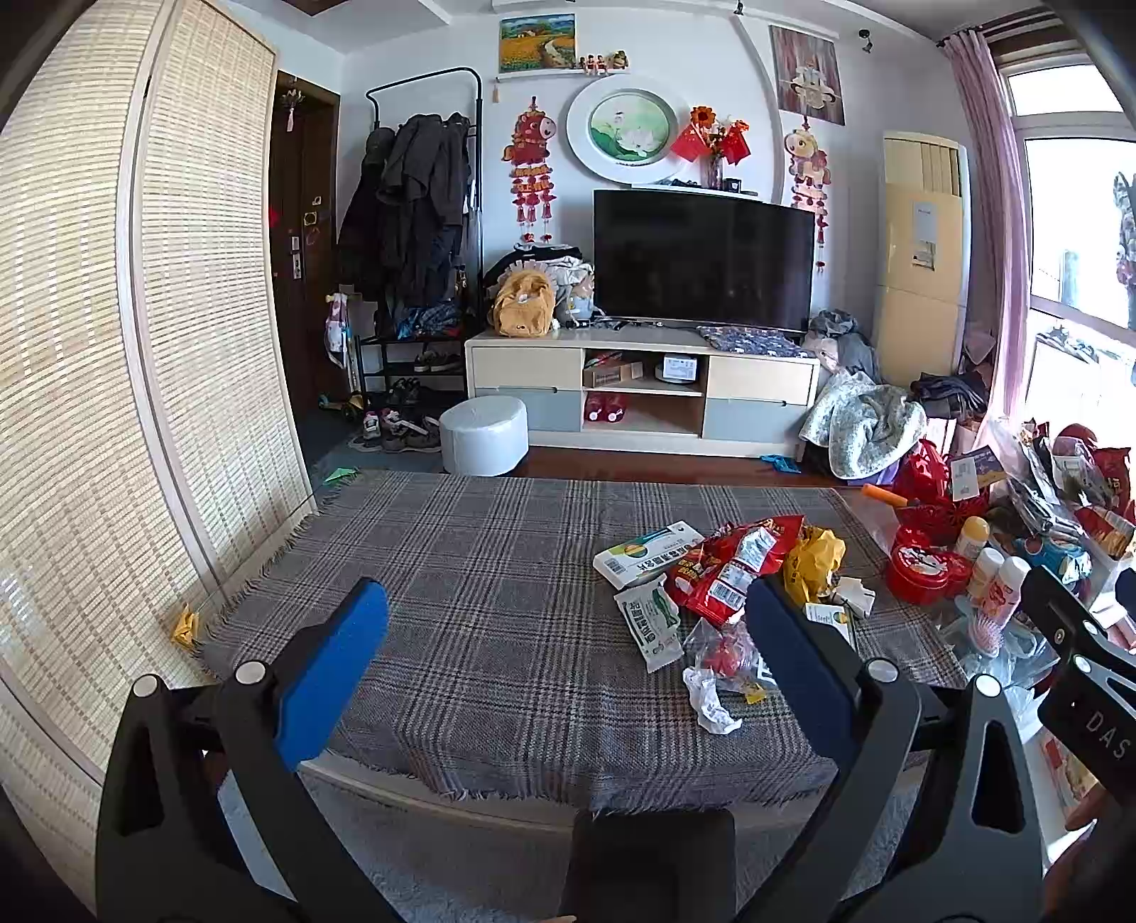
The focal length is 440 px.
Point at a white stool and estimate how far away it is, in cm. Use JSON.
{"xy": [483, 431], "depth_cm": 146.9}
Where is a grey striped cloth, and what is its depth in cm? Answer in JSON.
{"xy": [506, 681], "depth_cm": 40.8}
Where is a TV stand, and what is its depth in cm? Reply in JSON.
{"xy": [747, 405], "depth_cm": 167.8}
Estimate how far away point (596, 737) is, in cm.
34.6
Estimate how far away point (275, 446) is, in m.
0.855
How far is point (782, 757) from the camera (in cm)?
30.6
